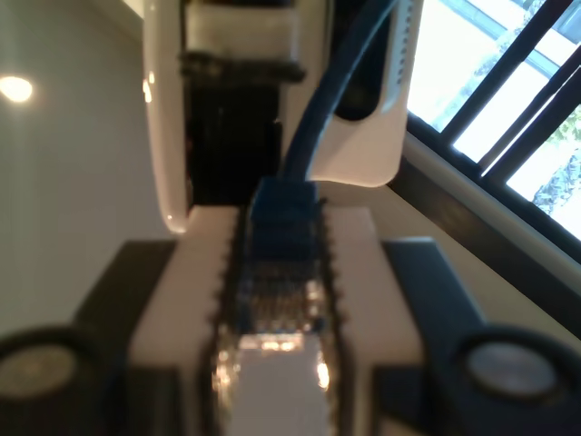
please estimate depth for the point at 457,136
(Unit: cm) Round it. Roughly 223 cm.
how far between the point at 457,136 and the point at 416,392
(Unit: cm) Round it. It's about 228 cm.
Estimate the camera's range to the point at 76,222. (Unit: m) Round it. 1.69 m.
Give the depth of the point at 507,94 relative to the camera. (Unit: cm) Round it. About 220 cm.
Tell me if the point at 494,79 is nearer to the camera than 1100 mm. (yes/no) no
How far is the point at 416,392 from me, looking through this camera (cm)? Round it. Looks like 8 cm.
